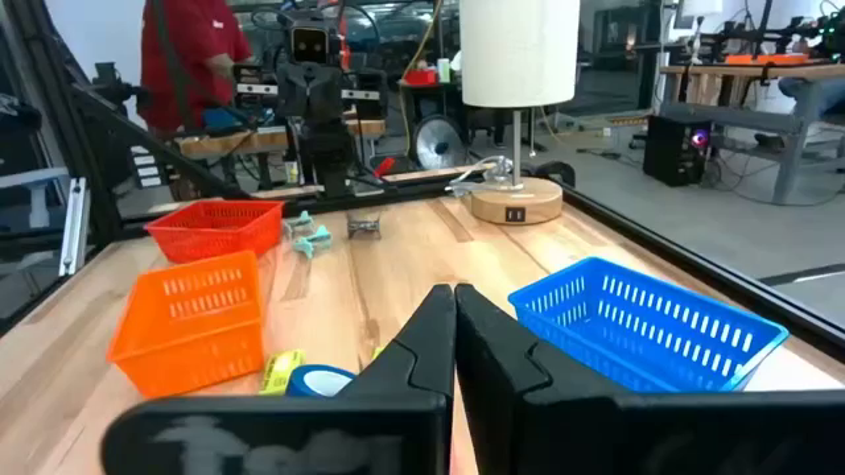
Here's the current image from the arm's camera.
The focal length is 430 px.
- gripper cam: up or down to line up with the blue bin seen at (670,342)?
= down
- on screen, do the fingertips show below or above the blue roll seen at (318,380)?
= above
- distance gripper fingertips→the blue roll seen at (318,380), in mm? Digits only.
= 218
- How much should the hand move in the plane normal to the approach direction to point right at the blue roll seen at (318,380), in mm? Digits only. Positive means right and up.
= -81, -140
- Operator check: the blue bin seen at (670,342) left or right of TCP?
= right
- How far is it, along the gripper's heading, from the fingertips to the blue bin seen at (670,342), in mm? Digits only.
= 202
